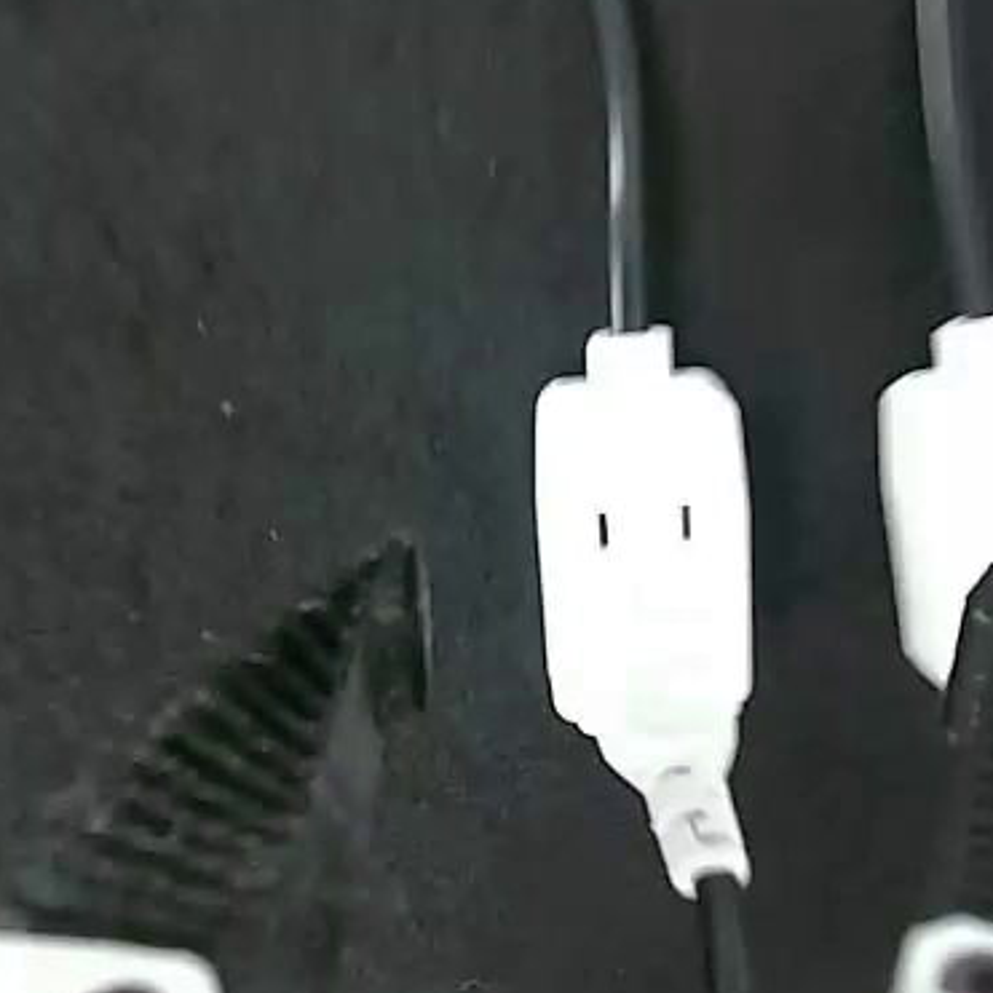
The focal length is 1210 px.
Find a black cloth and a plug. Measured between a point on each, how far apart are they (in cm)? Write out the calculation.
Black cloth: at (145, 234), depth ≈ 17.1 cm
Plug: at (638, 440), depth ≈ 16.7 cm
Offset in the image plane ≈ 7.5 cm
Depth offset = 17.1 − 16.7 = 0.4 cm
Distance = √(offset in the image plane² + depth offset²) = √(7.5² + 0.4²) = 7.5 cm
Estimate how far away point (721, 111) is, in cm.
17.4
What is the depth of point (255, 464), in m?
0.180
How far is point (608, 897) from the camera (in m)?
0.201
